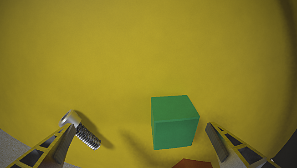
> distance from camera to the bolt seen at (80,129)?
The bolt seen at (80,129) sits about 0.115 m away.
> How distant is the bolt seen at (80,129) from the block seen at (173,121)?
Estimated: 0.096 m.
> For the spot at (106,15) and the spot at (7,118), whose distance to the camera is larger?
The spot at (7,118) sits farther back.
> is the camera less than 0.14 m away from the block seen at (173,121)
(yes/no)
Yes.
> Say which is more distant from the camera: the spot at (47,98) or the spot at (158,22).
The more distant is the spot at (47,98).
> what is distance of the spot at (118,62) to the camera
I'd estimate 0.104 m.
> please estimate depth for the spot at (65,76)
That's 0.105 m.
